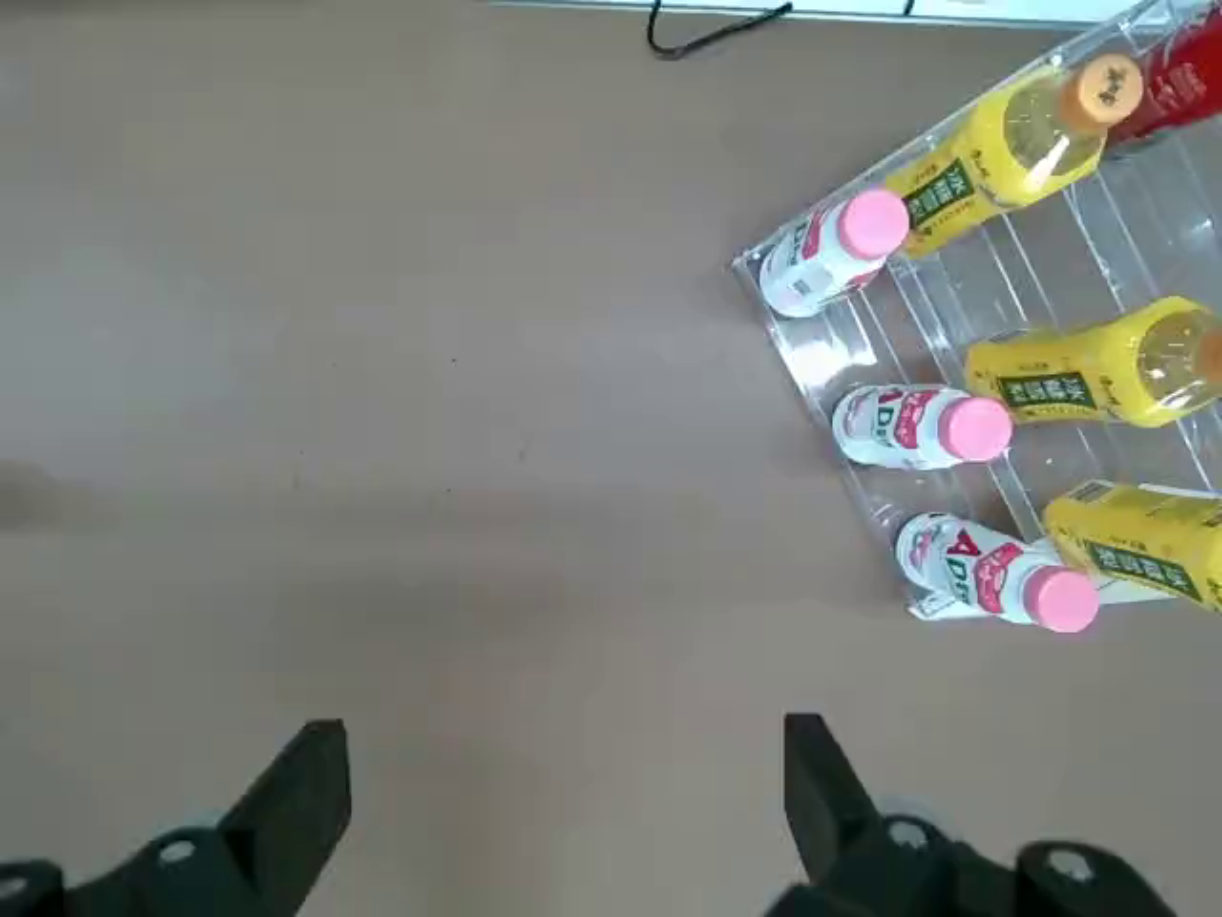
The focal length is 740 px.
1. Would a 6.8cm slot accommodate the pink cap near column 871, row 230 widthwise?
yes
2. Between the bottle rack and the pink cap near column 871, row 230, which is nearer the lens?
Between the pink cap near column 871, row 230 and the bottle rack, the one that comes first in depth is the pink cap.
